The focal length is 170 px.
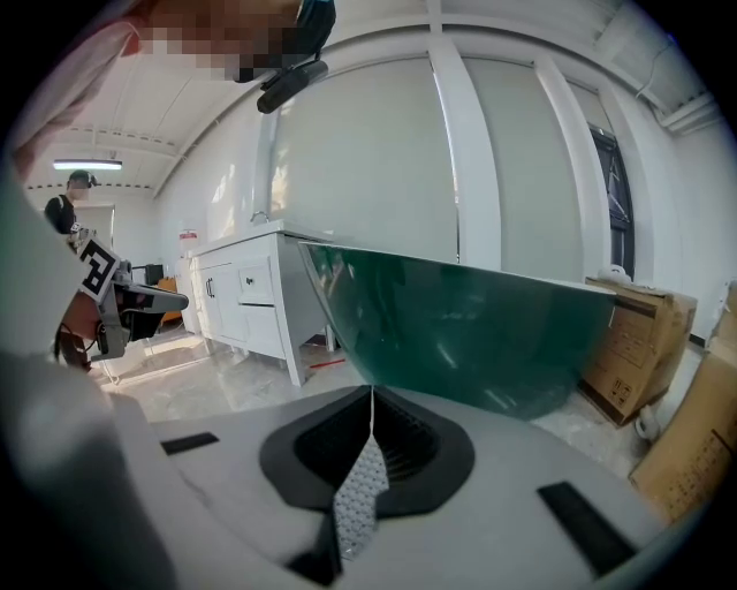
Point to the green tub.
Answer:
(484, 333)

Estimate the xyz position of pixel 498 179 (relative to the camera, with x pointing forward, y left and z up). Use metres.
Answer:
(0.864, -0.836, 0.781)

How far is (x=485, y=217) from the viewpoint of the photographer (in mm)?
835

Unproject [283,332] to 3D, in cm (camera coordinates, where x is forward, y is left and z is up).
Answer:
(74.5, 39.8, -15.8)

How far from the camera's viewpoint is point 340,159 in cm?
112.0

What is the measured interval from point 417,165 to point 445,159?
0.196m

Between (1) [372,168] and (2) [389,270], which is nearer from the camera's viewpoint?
(2) [389,270]

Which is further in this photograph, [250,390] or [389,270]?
[250,390]

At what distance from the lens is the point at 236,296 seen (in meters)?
0.801

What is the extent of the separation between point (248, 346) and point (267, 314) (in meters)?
0.312

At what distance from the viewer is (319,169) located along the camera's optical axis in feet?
3.855

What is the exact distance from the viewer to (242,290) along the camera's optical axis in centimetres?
77.8

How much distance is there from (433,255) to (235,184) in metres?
1.888

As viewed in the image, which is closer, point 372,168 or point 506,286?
point 506,286

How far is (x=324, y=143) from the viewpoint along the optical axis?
1.121m

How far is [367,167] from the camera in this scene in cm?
108.7

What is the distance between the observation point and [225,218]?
1346 millimetres

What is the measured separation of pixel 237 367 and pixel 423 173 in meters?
1.784
